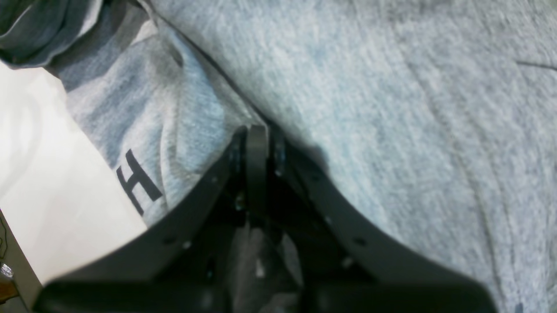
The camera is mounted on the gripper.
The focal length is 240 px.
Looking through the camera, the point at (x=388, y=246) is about 6 cm away.
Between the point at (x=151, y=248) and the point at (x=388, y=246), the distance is 6 cm.
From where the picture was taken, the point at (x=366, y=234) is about 6 cm away.
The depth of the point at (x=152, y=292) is 4 cm.
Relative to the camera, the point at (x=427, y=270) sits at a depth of 5 cm.
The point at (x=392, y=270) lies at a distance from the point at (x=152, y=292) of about 5 cm.
